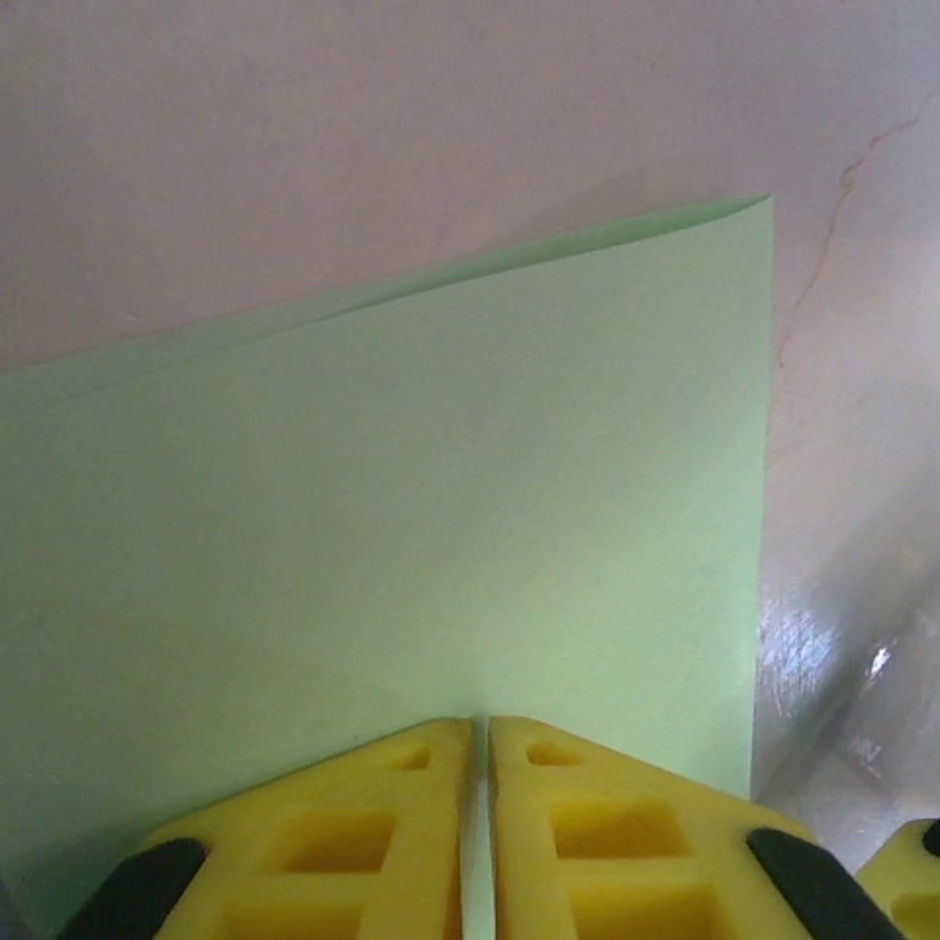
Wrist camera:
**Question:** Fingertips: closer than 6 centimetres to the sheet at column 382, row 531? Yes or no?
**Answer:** yes

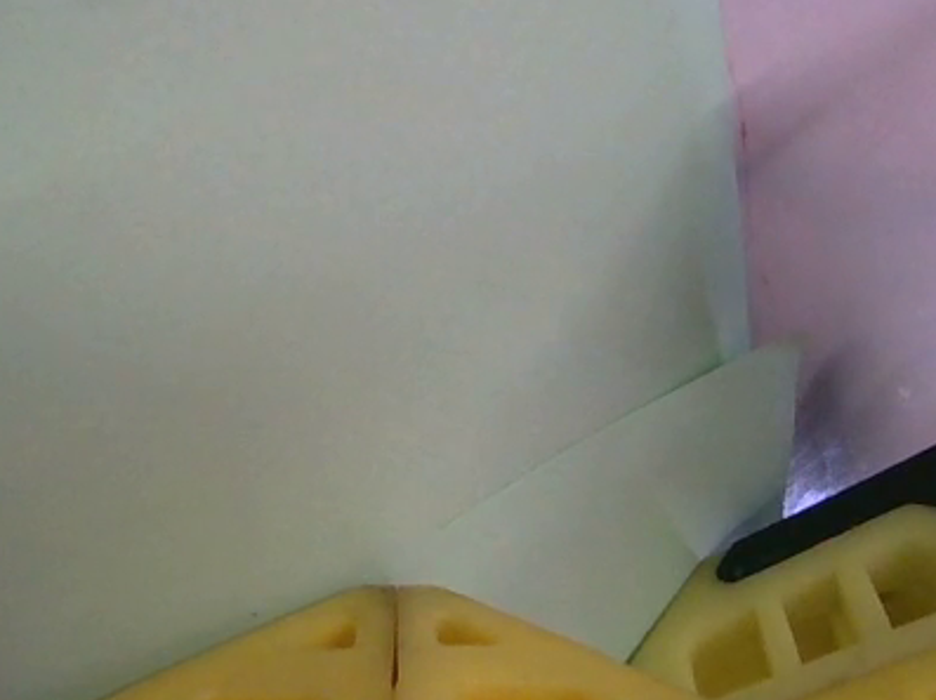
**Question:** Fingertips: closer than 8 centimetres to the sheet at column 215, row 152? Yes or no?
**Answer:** yes

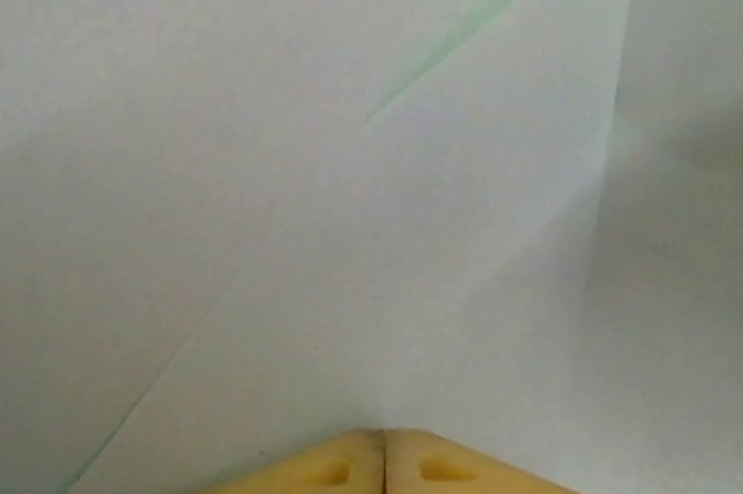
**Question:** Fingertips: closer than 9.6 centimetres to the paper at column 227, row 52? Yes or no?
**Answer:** yes

